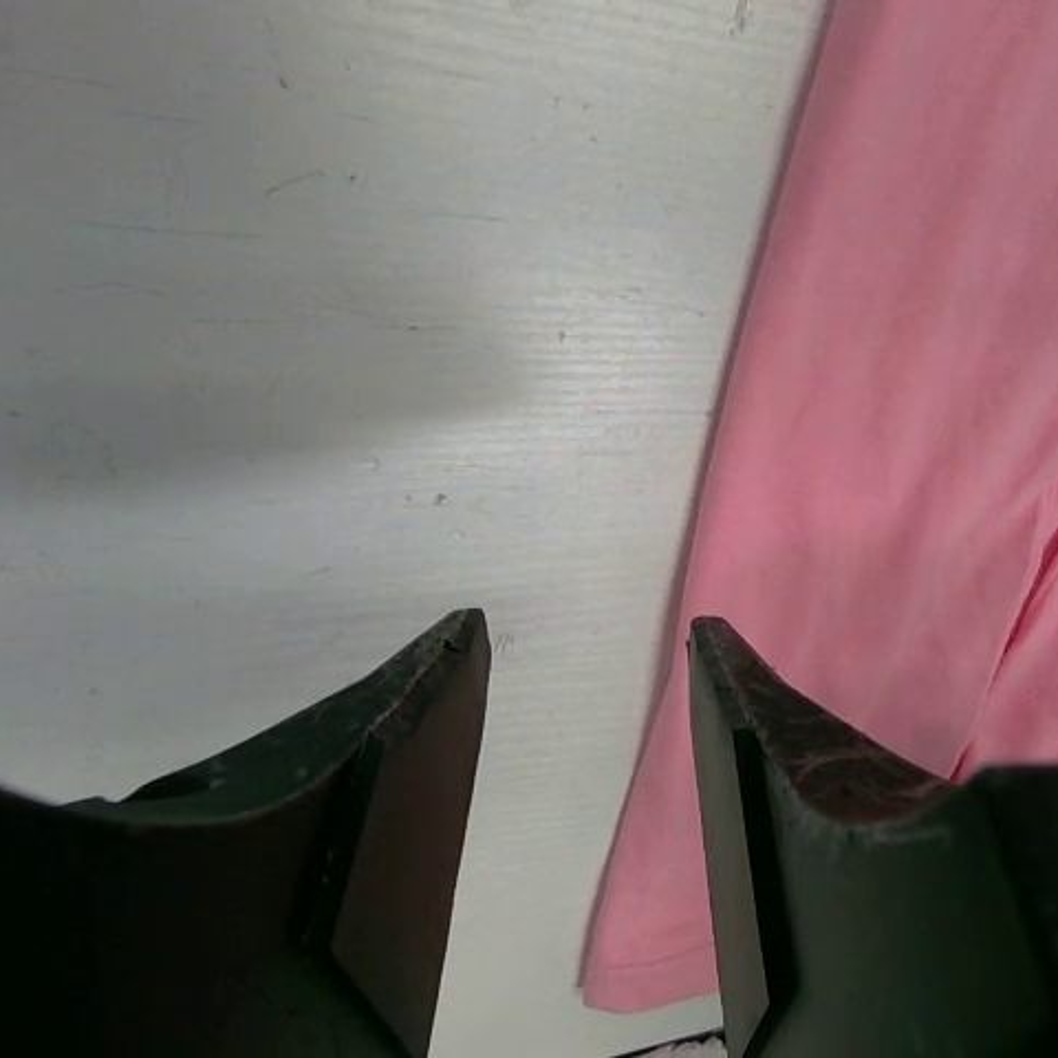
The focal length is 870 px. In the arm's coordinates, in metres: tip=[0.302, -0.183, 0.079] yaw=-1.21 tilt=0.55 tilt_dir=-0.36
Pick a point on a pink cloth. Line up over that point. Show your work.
Pink cloth: at (1032, 395)
Going straight down, the gripper lands at: (494, 492)
Error right in the image ≈ 0.152 m
Error up in the image ≈ 0.008 m
Image right, in the arm's axes = (cos(yaw), sin(yaw)) = (cos(-1.21), sin(-1.21)) = (0.353, -0.936)
Image up, in the arm's axes = (-sin(yaw), cos(yaw)) = (0.936, 0.353)
Move = error right × image right + error up × image up = 0.152 × (0.353, -0.936) + 0.008 × (0.936, 0.353) = (0.061, -0.139) m
Goal = tip + move = (0.302, -0.183) + (0.061, -0.139) = (0.363, -0.322) m
Length of the move = √(0.061² + (-0.139)²) = 0.152 m
Lined up before the move (within 0.02 m)? 0.152 ≥ 0.02, so no
